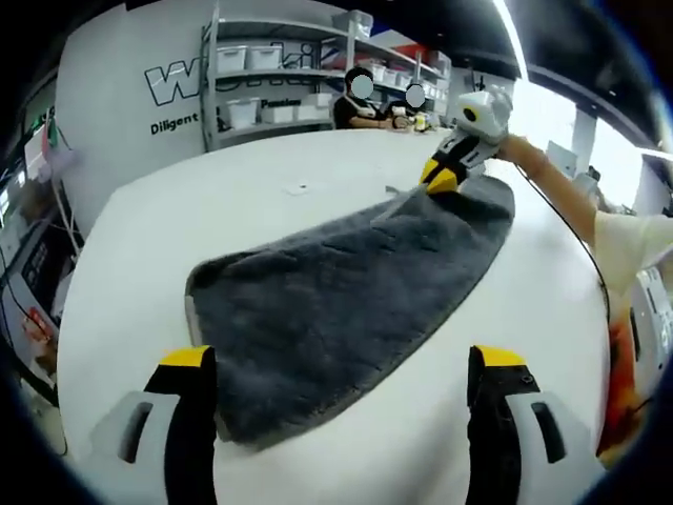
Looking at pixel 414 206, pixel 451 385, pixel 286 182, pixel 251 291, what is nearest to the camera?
pixel 451 385

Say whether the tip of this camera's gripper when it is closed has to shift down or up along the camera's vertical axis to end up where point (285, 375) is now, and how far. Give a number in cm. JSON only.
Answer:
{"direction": "down", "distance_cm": 2.6}

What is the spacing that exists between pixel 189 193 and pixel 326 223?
1.088ft

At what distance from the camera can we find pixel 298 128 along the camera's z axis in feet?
7.96

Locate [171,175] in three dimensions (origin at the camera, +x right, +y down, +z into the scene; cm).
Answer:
(-50.9, -23.3, 49.9)

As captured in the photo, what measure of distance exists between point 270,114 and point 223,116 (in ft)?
1.93

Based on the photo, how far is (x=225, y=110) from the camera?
5.998 feet

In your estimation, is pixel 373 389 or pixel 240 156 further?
pixel 240 156

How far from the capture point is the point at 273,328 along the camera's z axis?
0.15 metres

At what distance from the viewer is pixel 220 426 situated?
0.300ft

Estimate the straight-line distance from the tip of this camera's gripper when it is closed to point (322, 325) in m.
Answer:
0.03

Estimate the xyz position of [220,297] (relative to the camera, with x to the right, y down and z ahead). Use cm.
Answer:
(-10.1, 3.7, 16.4)

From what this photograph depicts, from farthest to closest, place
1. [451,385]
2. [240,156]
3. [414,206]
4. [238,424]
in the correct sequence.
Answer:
[240,156]
[414,206]
[451,385]
[238,424]

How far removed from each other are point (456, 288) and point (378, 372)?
0.12m

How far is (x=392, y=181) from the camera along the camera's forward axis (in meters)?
0.44

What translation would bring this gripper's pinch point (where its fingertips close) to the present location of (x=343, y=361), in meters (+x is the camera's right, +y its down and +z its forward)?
(0.004, 0.020, 0.009)

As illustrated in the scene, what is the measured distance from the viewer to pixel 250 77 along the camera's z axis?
1778 millimetres

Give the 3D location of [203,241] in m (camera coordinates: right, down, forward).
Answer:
(-0.181, -0.015, 0.254)

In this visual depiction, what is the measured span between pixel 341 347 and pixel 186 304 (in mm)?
134

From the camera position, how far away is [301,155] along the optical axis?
58.1 centimetres

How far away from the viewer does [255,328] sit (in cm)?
14.7

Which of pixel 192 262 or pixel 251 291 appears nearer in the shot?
pixel 251 291

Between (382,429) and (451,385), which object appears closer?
(382,429)

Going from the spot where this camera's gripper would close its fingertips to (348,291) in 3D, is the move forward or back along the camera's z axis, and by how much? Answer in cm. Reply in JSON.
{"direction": "forward", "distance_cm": 5.4}

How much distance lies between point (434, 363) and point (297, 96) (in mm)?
3062

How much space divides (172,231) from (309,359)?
0.29 m

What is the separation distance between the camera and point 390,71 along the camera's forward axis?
2352 millimetres
